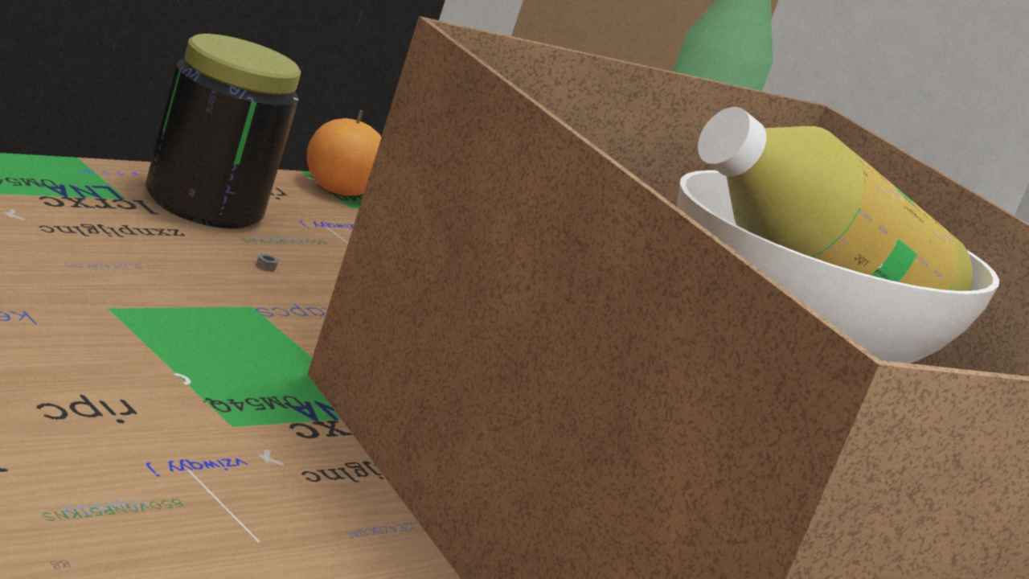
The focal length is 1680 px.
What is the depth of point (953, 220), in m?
0.964
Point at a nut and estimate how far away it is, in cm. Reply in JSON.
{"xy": [267, 262], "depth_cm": 110.3}
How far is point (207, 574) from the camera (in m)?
0.744
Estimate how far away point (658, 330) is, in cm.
70.3
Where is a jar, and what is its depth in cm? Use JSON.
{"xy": [223, 132], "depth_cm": 111.9}
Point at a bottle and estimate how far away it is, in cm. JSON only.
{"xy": [829, 203], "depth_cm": 78.9}
